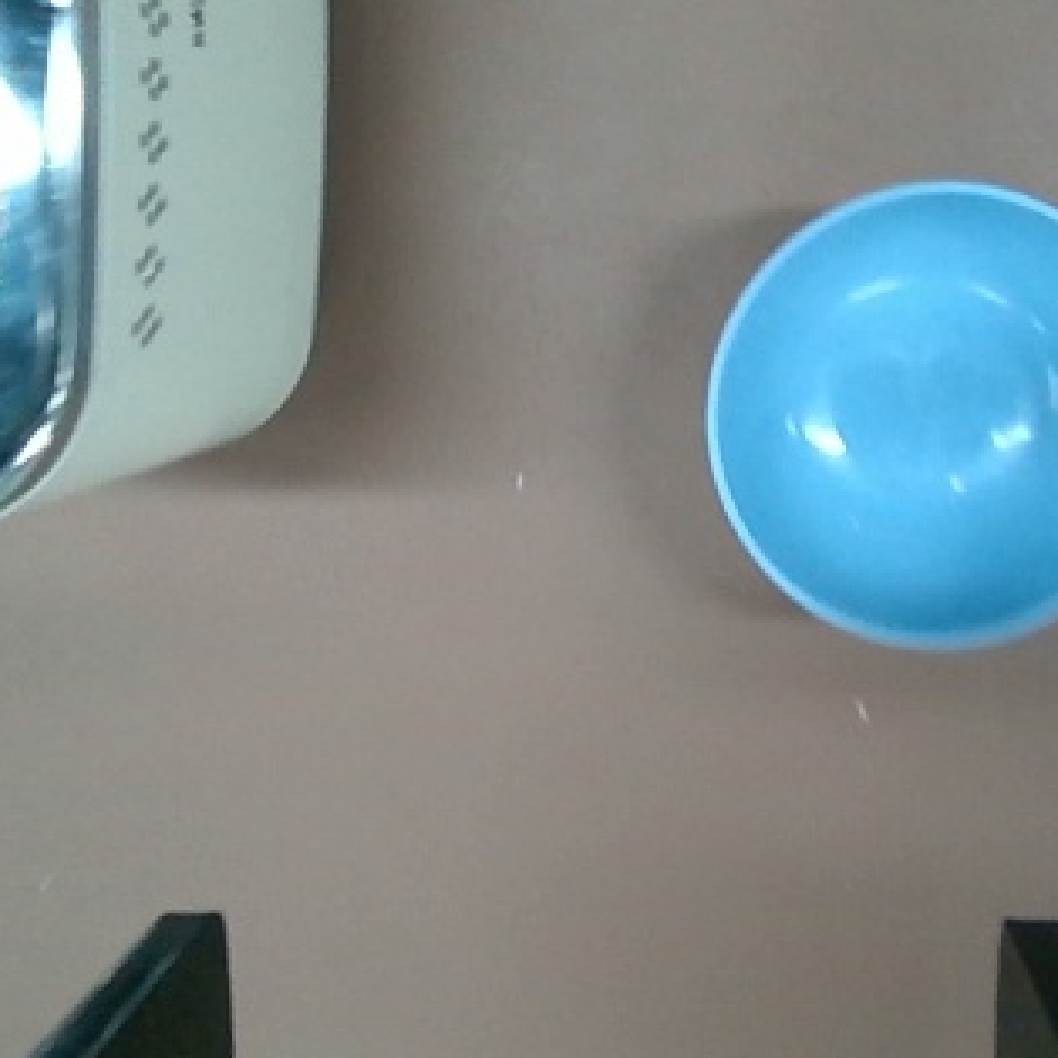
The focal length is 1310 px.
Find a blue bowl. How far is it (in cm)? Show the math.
Position in the image: (941, 395)
Edge pixels: (943, 183), (943, 648)
Span in the image = 648 - 183 = 465 px
True span ≈ 13.7 cm
Distance from the camera = focal length · true span / span in the image = 1310 · 13.7 / 465 = 38.6 cm
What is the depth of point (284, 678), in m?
0.449
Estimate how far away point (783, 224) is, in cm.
42.3
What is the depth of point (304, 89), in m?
0.376
